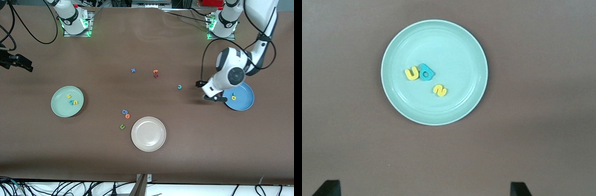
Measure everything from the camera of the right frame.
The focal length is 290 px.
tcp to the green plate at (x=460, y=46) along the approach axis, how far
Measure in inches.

15.3 in

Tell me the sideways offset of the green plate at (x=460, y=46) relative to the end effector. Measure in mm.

39 mm to the right

